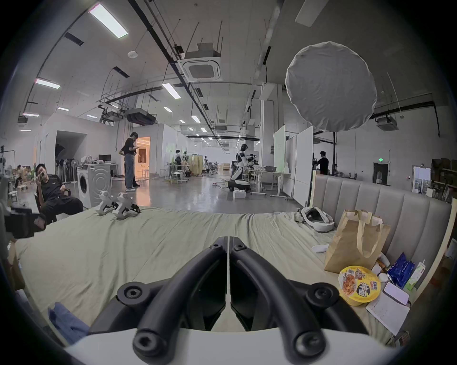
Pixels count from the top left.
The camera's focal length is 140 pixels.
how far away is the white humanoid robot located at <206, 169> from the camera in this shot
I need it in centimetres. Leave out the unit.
706.4
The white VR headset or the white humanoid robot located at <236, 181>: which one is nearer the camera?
white VR headset
